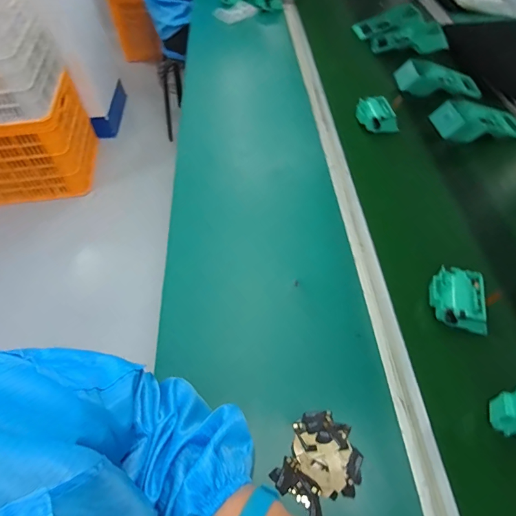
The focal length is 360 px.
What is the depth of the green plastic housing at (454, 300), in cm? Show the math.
Opposite edges: (457, 267), (457, 329)
Real span ~ 8.4 cm
Span in the image = 329 - 267 = 62 px
Depth = focal length * real span / span in the image = 360 * 8.4 / 62 = 48.8 cm
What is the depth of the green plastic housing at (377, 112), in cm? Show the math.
Opposite edges: (355, 115), (396, 115)
Real span ~ 8.6 cm
Span in the image = 396 - 355 = 41 px
Depth = focal length * real span / span in the image = 360 * 8.6 / 41 = 75.5 cm
